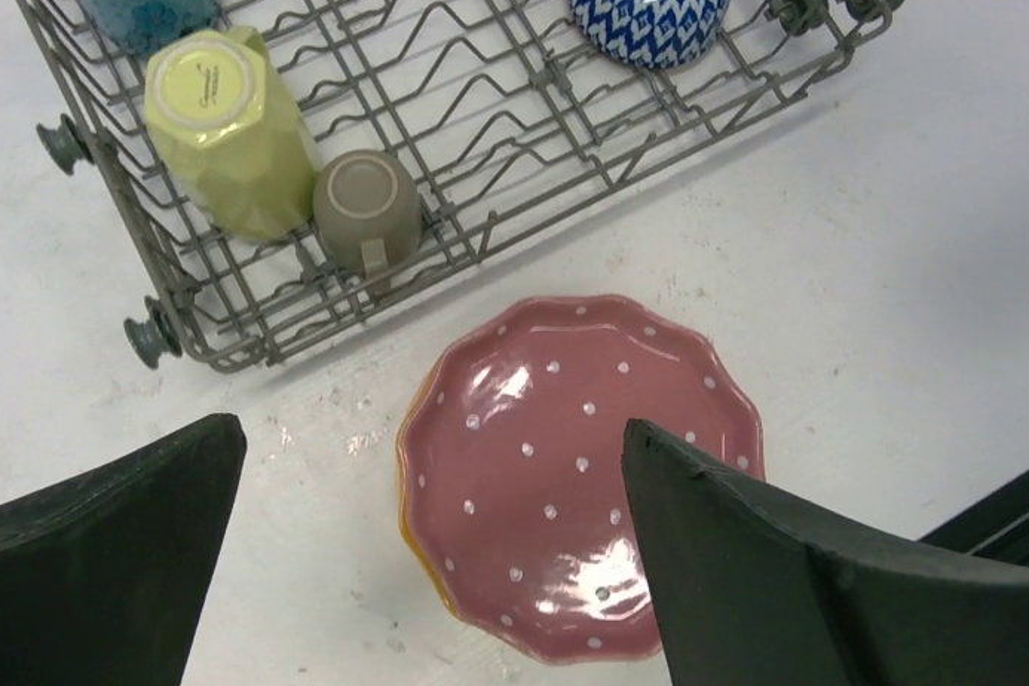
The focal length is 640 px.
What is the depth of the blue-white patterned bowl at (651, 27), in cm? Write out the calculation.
Physical size ≈ 9.2 cm
Opposite edges: (581, 30), (717, 30)
Apparent size = 717 - 581 = 136 px
Depth = focal length × physical size / apparent size = 640 × 9.2 / 136 = 43.3 cm
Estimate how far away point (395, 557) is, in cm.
39.1
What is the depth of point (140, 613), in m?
0.102
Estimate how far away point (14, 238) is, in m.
0.411
